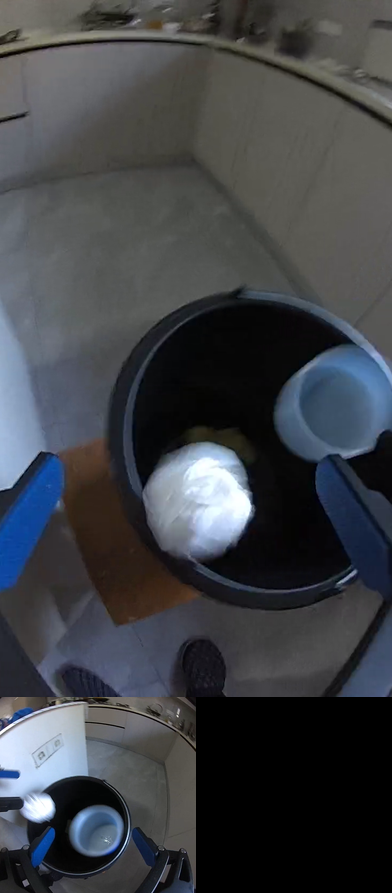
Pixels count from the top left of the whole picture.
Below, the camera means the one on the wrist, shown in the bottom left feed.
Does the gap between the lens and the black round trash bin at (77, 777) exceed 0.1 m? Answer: Yes.
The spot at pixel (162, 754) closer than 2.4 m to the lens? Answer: Yes.
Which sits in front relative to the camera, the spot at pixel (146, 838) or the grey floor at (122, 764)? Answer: spot at pixel (146, 838)
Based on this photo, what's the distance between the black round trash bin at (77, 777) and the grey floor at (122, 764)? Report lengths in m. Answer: 1.20
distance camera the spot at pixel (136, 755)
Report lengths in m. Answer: 1.47
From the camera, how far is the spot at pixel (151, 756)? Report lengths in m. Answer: 1.41
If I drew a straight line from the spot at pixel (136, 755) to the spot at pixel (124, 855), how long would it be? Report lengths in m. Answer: 1.56
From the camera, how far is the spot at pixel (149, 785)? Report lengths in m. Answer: 1.11
